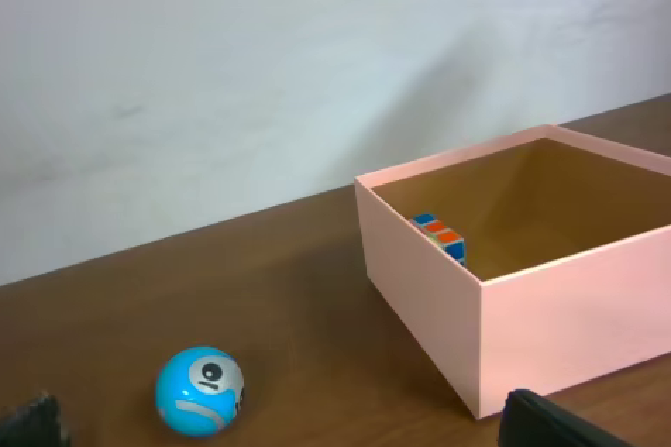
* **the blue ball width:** 5.6 cm
